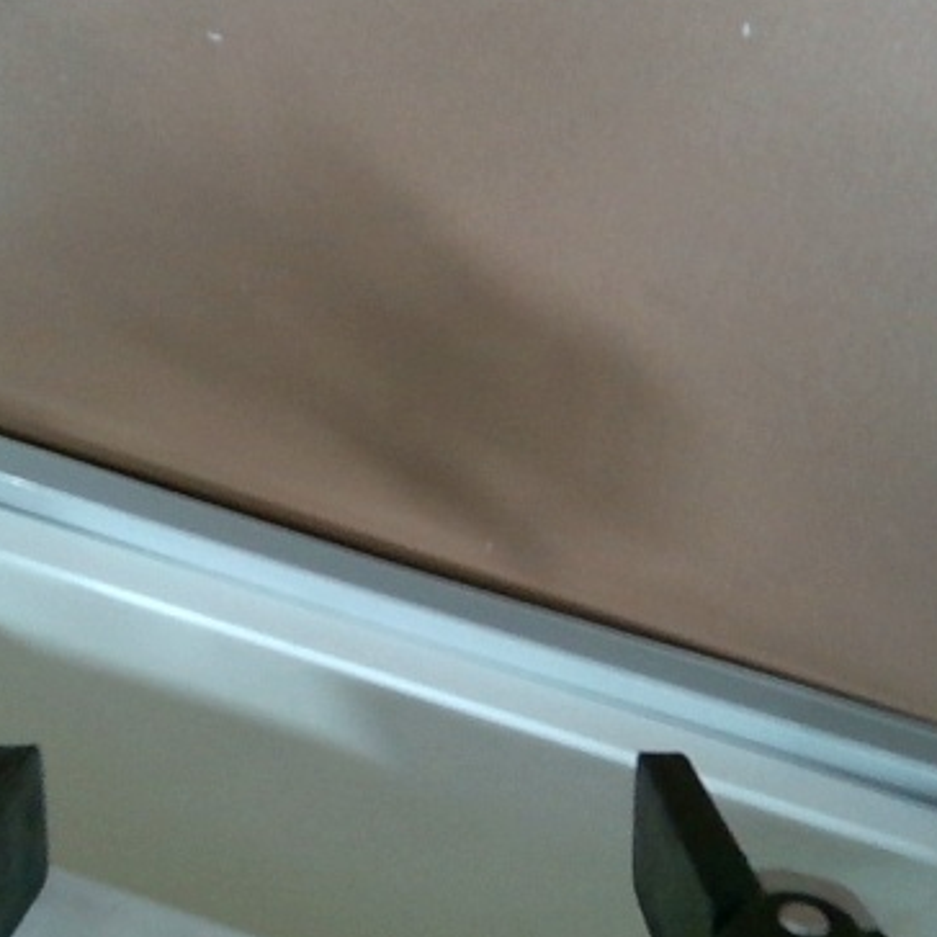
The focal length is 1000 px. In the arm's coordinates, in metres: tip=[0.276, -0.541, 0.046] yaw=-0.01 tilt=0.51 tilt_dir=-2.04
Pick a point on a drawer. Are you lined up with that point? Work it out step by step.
Drawer: at (348, 678)
Where the gripper would land: (341, 807)
Gap right in the image ≈ -0.008 m
Gap up in the image ≈ -0.001 m
Image right, in the arm's axes = (cos(yaw), sin(yaw)) = (cos(-0.01), sin(-0.01)) = (1.000, -0.010)
Image up, in the arm's axes = (-sin(yaw), cos(yaw)) = (0.010, 1.000)
Move = gap right × image right + gap up × image up = -0.008 × (1.000, -0.010) + (-0.001) × (0.010, 1.000) = (-0.008, -0.001) m
Goal = tip + move = (0.276, -0.541) + (-0.008, -0.001) = (0.268, -0.542) m
Distance to move = √((-0.008)² + (-0.001)²) = 0.008 m
Lined up (within 0.02 m)? 0.008 < 0.02, so yes
